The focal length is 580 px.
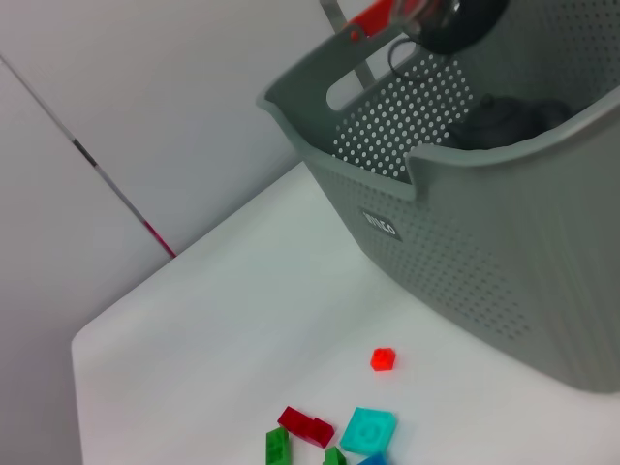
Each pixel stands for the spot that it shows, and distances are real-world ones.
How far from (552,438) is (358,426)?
13.3 cm

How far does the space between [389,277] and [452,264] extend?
185mm

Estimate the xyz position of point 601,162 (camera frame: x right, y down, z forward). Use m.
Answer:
(0.124, -0.032, 0.258)

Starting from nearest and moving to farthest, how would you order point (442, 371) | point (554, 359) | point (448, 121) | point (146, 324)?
1. point (554, 359)
2. point (442, 371)
3. point (448, 121)
4. point (146, 324)

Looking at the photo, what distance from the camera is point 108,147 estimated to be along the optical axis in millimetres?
789

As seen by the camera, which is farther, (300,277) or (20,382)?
(20,382)

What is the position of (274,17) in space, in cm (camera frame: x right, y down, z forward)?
(-5.7, -30.4, 82.4)

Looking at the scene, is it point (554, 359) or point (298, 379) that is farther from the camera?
point (298, 379)

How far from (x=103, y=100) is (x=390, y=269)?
0.469m

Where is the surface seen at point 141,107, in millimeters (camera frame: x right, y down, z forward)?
(-232, -172, 790)

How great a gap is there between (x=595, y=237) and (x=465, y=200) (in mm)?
62

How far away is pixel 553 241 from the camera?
281mm

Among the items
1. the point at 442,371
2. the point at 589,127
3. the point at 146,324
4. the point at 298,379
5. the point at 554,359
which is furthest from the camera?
the point at 146,324

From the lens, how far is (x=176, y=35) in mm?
779

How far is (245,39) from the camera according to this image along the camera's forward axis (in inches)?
32.17

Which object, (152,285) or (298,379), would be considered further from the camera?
(152,285)

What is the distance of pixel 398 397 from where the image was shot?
0.443 meters

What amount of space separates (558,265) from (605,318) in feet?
0.160

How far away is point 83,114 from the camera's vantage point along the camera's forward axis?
2.505 ft

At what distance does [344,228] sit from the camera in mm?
671

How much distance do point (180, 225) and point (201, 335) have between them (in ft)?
0.843

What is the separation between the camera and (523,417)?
37.8 cm

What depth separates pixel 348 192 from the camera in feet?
1.506
